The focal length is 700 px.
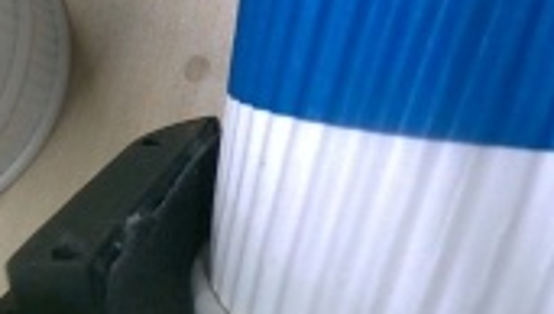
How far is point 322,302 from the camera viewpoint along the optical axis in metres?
0.061

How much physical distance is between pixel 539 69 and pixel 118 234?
0.144ft

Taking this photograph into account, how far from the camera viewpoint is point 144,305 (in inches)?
3.00

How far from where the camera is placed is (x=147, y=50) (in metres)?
0.173

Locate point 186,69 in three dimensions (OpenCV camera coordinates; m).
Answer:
(-0.020, -0.021, 0.169)

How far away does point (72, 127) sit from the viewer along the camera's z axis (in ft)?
0.571

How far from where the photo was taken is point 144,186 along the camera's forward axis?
0.082m

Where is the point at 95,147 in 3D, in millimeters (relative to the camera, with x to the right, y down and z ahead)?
(-40, -3, 171)

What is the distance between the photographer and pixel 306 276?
0.204 ft

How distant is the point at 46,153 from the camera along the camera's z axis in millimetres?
175

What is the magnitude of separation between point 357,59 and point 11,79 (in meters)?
0.120

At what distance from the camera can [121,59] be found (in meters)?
0.174

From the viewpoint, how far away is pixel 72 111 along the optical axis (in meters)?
0.175

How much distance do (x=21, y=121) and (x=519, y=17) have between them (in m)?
0.137

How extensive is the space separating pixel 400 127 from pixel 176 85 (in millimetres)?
119

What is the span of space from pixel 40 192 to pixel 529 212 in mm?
141

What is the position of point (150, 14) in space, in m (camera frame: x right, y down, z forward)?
(-0.029, -0.034, 0.175)
